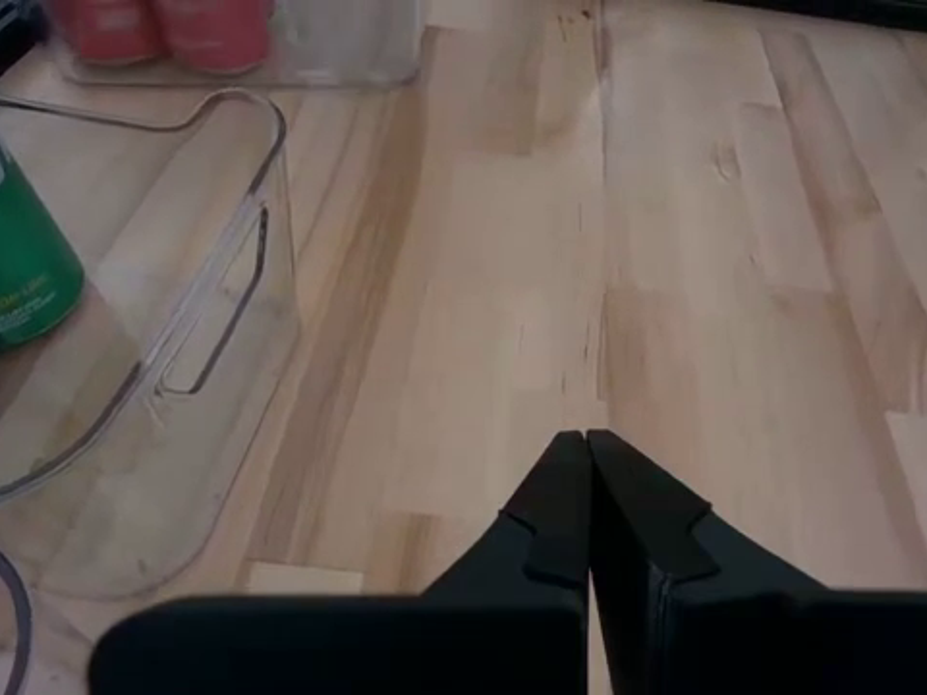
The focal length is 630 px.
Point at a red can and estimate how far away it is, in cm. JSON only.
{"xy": [215, 29], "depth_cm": 39.0}
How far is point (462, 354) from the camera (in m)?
0.302
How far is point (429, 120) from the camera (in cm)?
41.4
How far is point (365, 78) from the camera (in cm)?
43.5
